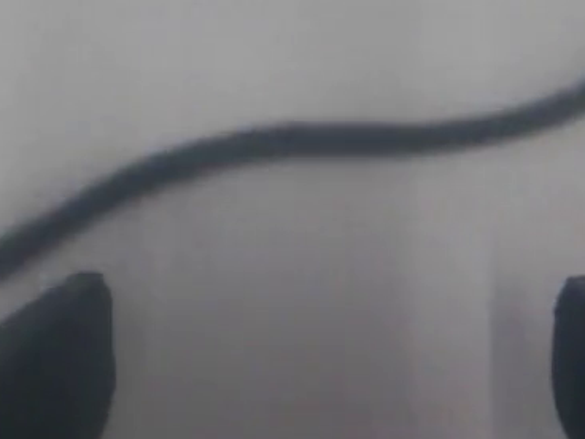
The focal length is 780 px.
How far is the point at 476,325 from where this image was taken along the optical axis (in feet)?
0.542

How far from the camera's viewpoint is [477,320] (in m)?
0.165

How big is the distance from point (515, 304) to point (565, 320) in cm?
5.1

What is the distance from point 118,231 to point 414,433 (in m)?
0.073

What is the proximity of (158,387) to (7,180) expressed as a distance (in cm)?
5.2

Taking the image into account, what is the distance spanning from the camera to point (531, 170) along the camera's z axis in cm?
16.6

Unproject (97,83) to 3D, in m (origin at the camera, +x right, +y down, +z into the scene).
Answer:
(-0.041, -0.028, 0.165)

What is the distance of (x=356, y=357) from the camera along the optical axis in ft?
0.540

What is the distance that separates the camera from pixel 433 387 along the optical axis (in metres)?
0.165

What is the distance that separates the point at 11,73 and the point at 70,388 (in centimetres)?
8.3

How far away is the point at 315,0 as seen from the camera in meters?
0.167

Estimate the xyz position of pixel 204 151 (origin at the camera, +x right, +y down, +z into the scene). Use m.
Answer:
(-0.018, -0.014, 0.164)

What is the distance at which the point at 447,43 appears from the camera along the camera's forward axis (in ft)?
0.548

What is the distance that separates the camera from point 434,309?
16.5cm

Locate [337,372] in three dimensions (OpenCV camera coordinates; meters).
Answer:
(0.009, 0.031, 0.164)

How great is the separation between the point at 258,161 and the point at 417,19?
0.047 metres

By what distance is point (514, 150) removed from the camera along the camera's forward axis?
0.166 meters

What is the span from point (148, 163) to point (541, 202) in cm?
8.4
